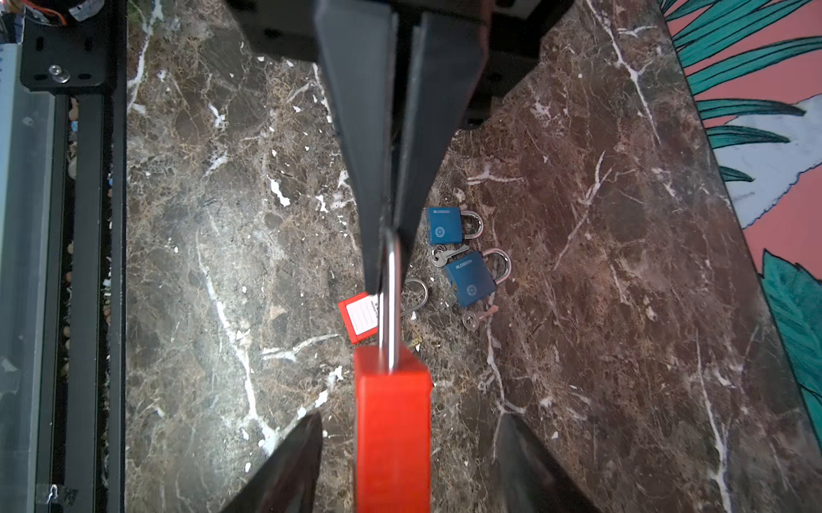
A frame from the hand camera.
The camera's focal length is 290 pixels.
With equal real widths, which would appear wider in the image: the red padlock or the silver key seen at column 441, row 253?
The red padlock
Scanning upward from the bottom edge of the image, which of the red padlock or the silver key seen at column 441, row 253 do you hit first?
The red padlock
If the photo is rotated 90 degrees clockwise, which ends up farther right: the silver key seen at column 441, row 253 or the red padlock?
The silver key
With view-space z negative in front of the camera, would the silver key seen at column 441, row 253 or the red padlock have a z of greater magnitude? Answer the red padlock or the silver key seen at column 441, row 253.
The silver key
